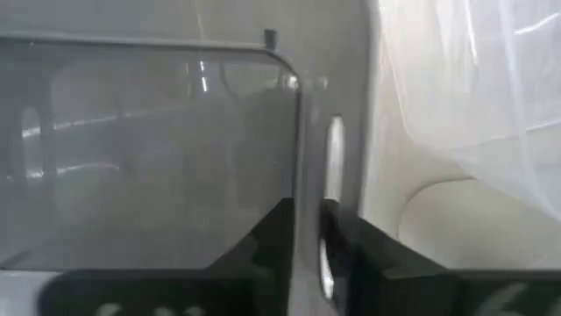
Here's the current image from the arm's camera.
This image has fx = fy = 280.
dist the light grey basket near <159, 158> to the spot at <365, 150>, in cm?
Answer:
9.9 cm
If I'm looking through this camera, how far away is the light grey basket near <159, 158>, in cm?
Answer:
12.9 cm
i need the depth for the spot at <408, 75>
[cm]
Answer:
14.4 cm
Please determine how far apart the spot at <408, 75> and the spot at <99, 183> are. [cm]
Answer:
15.9 cm
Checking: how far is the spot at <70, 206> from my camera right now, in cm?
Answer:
13.2 cm
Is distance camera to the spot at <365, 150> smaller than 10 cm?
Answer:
no
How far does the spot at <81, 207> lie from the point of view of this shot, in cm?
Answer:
13.2 cm
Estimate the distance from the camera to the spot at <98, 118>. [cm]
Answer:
12.5 cm
